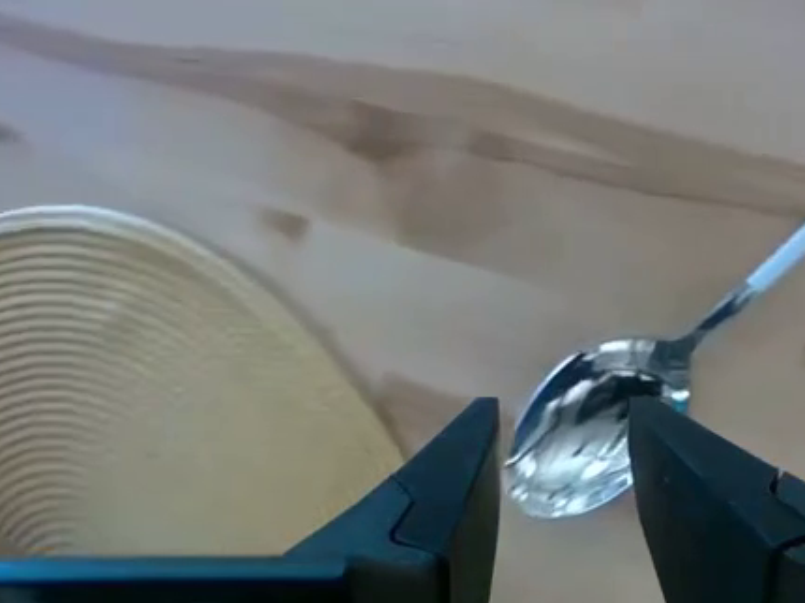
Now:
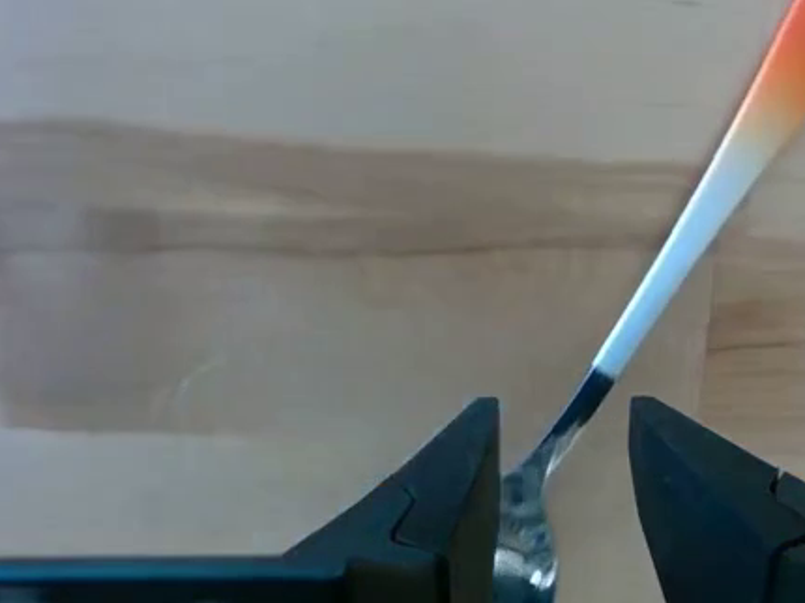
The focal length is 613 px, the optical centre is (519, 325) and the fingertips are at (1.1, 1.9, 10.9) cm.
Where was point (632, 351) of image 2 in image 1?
[770, 282]
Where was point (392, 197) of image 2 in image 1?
[647, 156]
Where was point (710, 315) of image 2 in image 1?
out of view
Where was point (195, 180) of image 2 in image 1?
[538, 125]
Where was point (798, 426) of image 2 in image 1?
out of view
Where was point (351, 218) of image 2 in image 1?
[619, 163]
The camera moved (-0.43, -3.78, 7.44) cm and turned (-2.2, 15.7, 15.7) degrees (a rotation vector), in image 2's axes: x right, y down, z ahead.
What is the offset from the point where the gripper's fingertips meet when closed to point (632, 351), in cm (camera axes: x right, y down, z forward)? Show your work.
Same point in image 1: (770, 282)
Lens distortion: small
With the camera's turn undone = (770, 282) rotated by (2.2, -15.7, -15.7) degrees = (570, 222)
Parallax in y = 222 - 351 = -129 px
Pixels from centre = 222 - 325 = -103 px
Depth = (focal length × move down - pixels from centre × move ahead) / parallax = (613 × (-3.78) - (-103) × 7.44) / (-129) = (-2317.14 - (-766.32)) / (-129) = -1550.82 / (-129) = 12.0 cm
Right of the camera = (x - centre x) × depth / focal length = (632 - 519) × 12.0 / 613 = 2.2 cm
Down from the camera = (y - centre y) × depth / focal length = (351 - 325) × 12.0 / 613 = 0.5 cm
From the fingertips = (right, down, depth) - fingertips = (2.2, 0.5, 12.0) - (1.1, 1.9, 10.9) = (1.1, -1.4, 1.1) cm
Would closing now pinch that exact spot? maybe
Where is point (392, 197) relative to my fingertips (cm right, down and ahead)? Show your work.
Same point in image 1: (647, 156)
Lens distortion: small
With the camera's turn undone = (647, 156) rotated by (2.2, -15.7, -15.7) degrees = (426, 127)
Parallax in y = 127 - 197 = -70 px
Pixels from centre = 127 - 325 = -198 px
Depth = (focal length × move down - pixels from centre × move ahead) / parallax = (613 × (-3.78) - (-198) × 7.44) / (-70) = (-2317.14 - (-1473.12)) / (-70) = -844.02 / (-70) = 12.1 cm
Right of the camera = (x - centre x) × depth / focal length = (392 - 519) × 12.1 / 613 = -2.5 cm
Down from the camera = (y - centre y) × depth / focal length = (197 - 325) × 12.1 / 613 = -2.5 cm
From the fingertips = (right, down, depth) - fingertips = (-2.5, -2.5, 12.1) - (1.1, 1.9, 10.9) = (-3.6, -4.4, 1.2) cm
Would closing now pinch that exact spot? no
